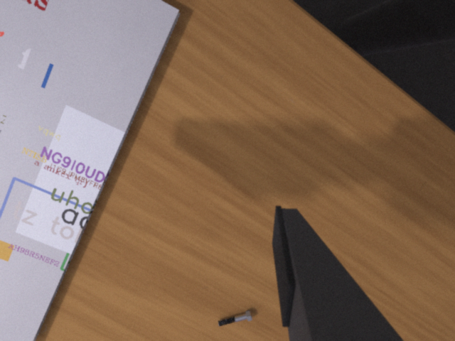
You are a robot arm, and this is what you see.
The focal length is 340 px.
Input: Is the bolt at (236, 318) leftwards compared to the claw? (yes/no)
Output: No.
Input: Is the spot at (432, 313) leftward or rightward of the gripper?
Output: Right.
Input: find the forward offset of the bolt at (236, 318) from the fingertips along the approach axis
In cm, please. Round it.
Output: Roughly 7 cm.
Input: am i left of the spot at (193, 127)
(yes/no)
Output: Yes.
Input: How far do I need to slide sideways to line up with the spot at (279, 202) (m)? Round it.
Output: Probably 0.07 m to the right.
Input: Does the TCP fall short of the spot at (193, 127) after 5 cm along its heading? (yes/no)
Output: Yes.
